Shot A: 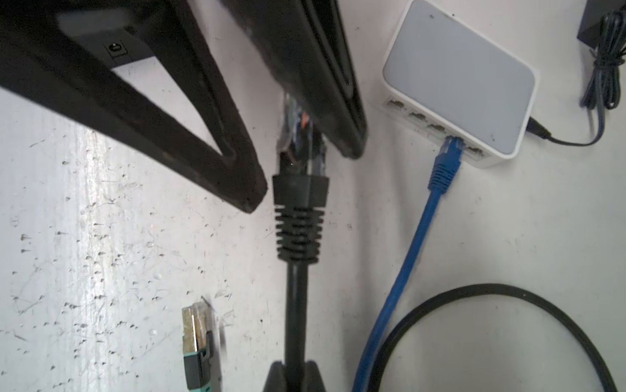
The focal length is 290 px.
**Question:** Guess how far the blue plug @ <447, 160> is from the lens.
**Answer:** about 194 mm

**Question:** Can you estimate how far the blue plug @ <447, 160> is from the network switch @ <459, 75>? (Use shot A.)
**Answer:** about 52 mm

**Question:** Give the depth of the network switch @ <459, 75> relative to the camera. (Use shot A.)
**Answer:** about 197 mm

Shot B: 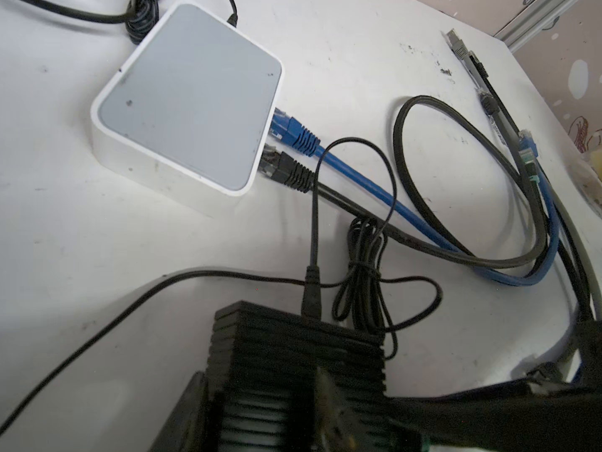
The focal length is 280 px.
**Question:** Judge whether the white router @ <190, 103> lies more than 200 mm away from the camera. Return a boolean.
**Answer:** false

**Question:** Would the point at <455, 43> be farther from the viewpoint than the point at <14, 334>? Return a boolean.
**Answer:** true

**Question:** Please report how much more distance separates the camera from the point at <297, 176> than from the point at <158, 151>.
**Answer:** about 50 mm

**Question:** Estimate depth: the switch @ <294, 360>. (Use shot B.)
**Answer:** about 97 mm

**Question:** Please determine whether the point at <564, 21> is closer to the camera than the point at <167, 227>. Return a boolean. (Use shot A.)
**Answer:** false

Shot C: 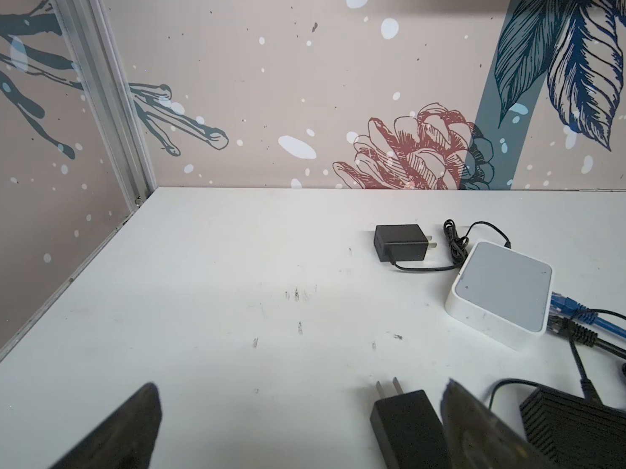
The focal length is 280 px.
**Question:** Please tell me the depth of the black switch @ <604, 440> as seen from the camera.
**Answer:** about 175 mm

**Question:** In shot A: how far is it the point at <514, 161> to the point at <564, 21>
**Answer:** about 128 mm

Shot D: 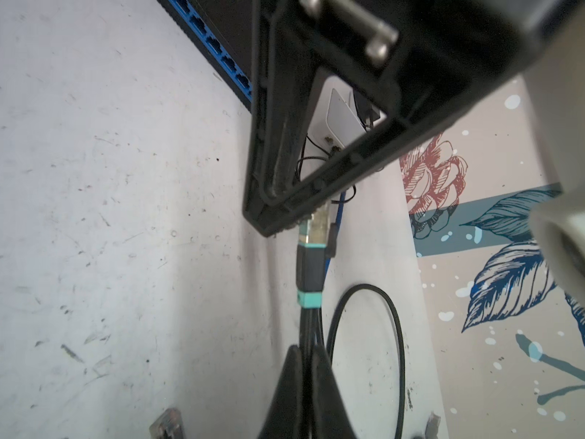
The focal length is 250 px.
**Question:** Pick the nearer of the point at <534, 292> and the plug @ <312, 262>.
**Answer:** the plug @ <312, 262>

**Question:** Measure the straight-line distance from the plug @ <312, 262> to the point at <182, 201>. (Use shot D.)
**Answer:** about 111 mm

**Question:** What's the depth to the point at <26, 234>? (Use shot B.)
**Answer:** about 87 mm

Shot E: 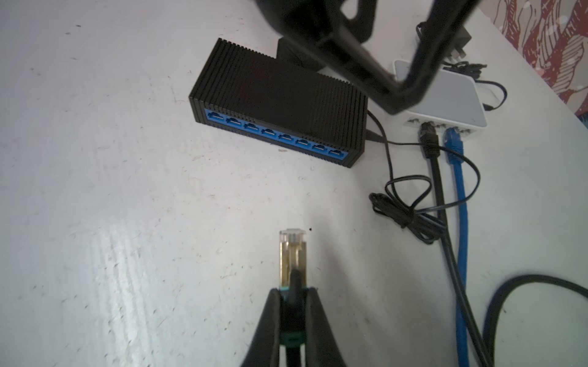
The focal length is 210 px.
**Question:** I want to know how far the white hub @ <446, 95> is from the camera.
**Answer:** about 216 mm

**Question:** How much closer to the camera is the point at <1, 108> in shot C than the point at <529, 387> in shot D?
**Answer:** 121 mm

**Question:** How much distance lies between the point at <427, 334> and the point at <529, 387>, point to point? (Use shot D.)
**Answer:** about 170 mm

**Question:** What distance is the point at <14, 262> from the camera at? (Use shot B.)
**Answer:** about 83 mm

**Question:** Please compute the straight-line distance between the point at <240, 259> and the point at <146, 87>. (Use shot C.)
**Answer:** about 301 mm

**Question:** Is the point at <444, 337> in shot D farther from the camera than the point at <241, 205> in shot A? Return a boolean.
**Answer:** true

